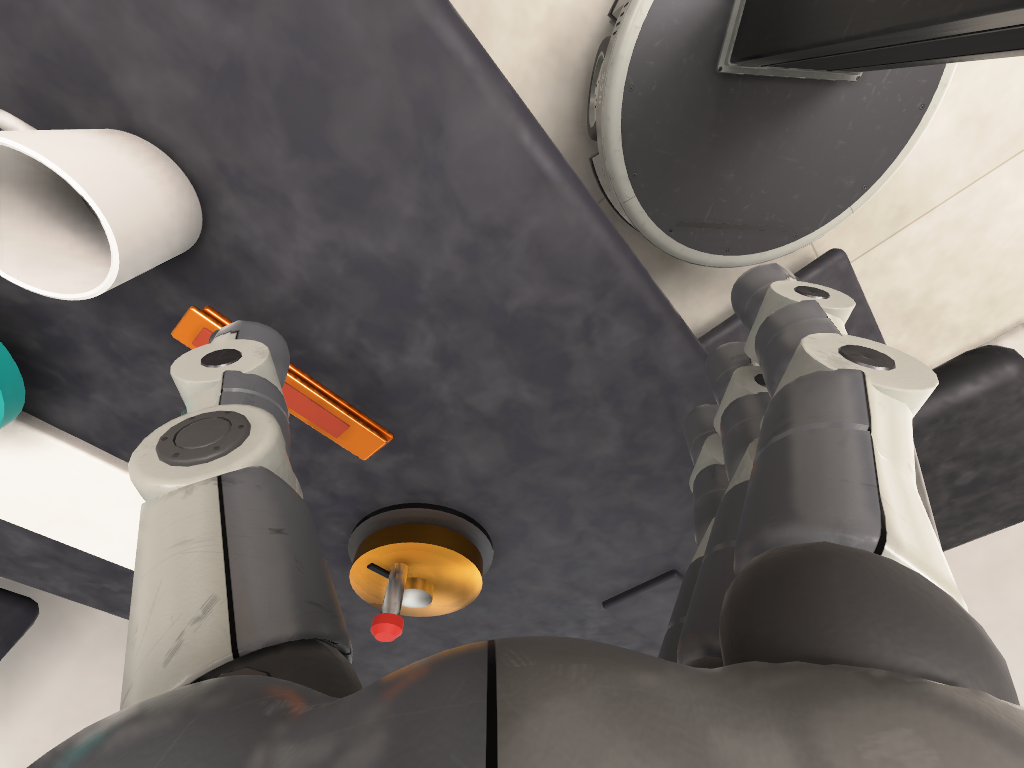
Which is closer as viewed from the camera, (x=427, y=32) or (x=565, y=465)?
(x=427, y=32)

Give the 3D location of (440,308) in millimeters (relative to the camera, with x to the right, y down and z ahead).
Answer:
(-63, -66, 363)

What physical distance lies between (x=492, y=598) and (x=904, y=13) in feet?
2.651

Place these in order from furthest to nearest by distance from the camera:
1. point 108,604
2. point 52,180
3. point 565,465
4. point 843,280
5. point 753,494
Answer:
point 843,280 → point 108,604 → point 565,465 → point 52,180 → point 753,494

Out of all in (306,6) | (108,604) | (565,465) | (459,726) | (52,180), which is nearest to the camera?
(459,726)

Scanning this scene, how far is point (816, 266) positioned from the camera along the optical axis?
105.3 cm

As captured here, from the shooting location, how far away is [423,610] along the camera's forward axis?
1.779ft

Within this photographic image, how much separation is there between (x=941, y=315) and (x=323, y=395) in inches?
67.48

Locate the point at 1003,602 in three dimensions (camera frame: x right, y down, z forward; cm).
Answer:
(113.3, 50.4, 95.2)

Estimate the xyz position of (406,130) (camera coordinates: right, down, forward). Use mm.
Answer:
(-74, -177, 288)

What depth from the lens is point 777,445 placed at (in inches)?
2.68

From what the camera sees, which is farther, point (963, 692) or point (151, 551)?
point (151, 551)

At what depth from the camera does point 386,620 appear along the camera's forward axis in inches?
16.40

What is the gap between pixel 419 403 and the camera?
0.420 metres

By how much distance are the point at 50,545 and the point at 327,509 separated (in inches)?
14.60

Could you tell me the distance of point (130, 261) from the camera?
25.5 cm

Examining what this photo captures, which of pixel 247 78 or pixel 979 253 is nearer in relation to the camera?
pixel 247 78

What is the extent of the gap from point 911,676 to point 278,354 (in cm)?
16.2

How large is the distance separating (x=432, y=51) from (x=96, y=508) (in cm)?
59.4

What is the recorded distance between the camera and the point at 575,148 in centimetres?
97.0

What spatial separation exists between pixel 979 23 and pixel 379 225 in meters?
0.519

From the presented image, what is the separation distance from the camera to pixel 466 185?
309mm

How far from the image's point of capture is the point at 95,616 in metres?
1.126
